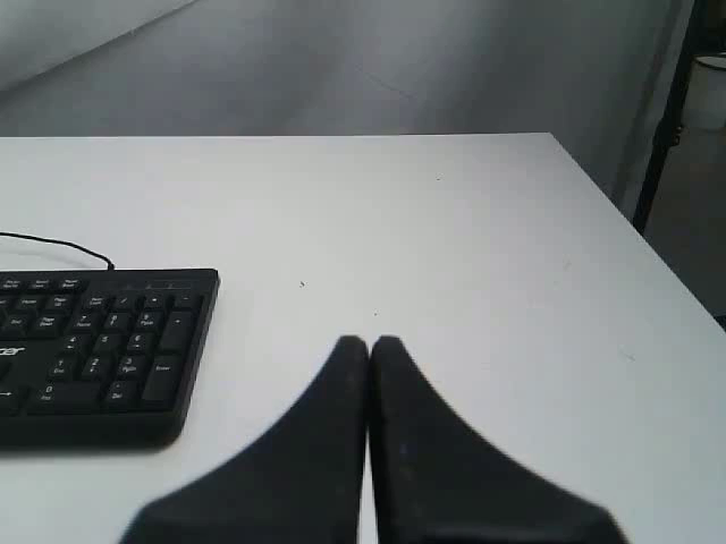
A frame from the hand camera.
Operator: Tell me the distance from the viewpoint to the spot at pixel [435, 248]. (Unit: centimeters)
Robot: roughly 48.1 cm
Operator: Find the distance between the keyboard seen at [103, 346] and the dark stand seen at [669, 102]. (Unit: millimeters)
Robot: roughly 983 mm
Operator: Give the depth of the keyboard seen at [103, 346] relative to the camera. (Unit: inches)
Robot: roughly 13.4 in
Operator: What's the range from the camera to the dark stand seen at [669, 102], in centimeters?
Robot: roughly 97.3 cm
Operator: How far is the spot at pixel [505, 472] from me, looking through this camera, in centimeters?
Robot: roughly 6.6 cm
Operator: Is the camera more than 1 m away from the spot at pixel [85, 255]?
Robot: no
